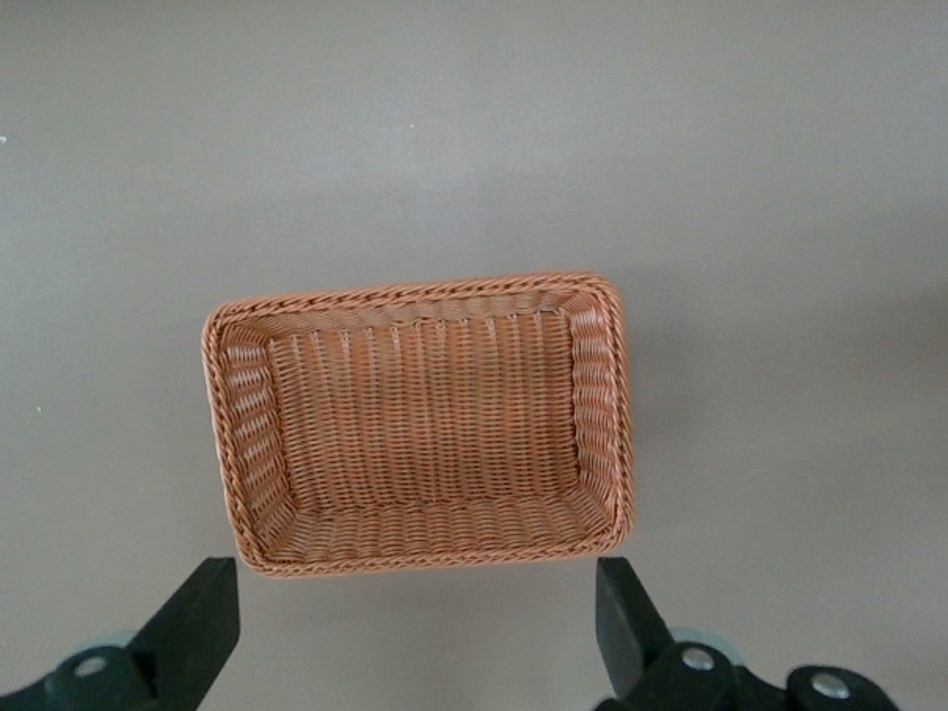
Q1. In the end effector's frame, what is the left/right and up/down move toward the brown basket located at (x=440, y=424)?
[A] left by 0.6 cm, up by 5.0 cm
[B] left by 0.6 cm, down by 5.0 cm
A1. [B] left by 0.6 cm, down by 5.0 cm

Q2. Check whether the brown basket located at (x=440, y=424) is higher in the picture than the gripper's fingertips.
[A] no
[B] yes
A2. [B] yes

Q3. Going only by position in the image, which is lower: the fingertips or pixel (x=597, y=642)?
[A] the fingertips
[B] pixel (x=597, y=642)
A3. [B] pixel (x=597, y=642)

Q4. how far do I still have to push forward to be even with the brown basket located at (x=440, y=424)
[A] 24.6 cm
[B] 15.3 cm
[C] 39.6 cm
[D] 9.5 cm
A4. [C] 39.6 cm

